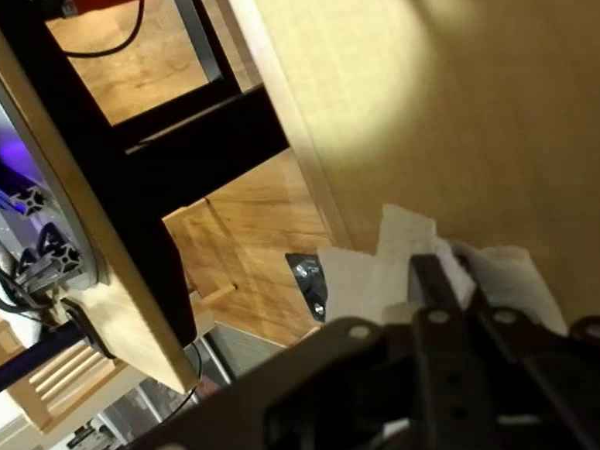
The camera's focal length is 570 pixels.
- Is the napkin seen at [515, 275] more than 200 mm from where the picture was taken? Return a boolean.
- False
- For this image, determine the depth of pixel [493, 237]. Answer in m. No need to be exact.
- 0.16 m
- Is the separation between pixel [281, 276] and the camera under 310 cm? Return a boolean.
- True
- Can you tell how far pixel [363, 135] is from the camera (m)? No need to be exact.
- 0.18 m
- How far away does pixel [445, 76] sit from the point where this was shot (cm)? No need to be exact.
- 14 cm
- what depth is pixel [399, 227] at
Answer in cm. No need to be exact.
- 17 cm
